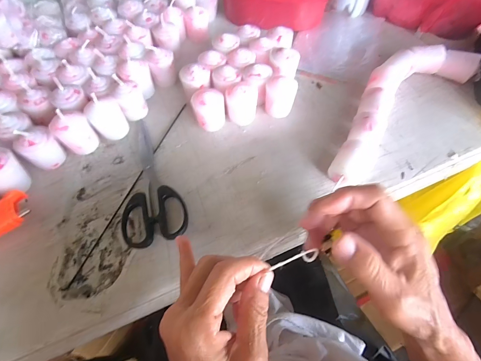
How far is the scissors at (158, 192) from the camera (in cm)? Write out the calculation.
Edges: (145, 124), (126, 244)
True span parallel to the image plane ≈ 14.1 cm
Apparent span = √((145 − 126)² + (244 − 124)²) = 121 px
Focal length ≈ 270 px
Depth = focal length × true span / apparent span = 270 × 14.1 / 121 = 31.5 cm
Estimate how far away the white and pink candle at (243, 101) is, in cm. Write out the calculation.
Edges: (241, 81), (241, 126)
True span parallel to the image plane ≈ 5.6 cm
Apparent span = 126 − 81 = 45 px
Depth = focal length × true span / apparent span = 270 × 5.6 / 45 = 33.6 cm
